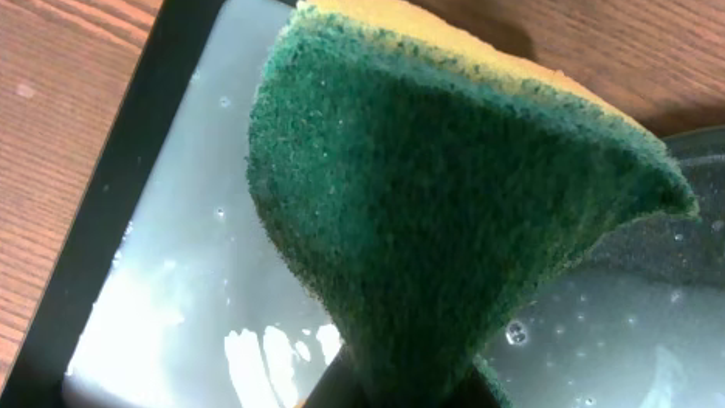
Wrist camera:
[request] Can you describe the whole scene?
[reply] A green and yellow sponge is squeezed at the bottom of the view, close to the camera. Behind it is a pale grey, shiny surface with a straight black rim, and a dark, rounded item with water drops is on the right. They rest on a brown wood-grain surface.
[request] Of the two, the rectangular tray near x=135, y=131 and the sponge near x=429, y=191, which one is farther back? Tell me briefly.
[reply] The rectangular tray sits farther back.
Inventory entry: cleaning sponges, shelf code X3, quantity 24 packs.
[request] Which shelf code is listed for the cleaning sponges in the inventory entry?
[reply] Shelf code X3
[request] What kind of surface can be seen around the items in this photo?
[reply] A brown wood-grain surface
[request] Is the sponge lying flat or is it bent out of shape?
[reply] The sponge is pinched and bent out of shape.
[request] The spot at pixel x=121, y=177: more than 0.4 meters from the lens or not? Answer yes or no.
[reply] no
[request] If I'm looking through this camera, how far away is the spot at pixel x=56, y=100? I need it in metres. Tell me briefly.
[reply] Depth: 0.285 meters.
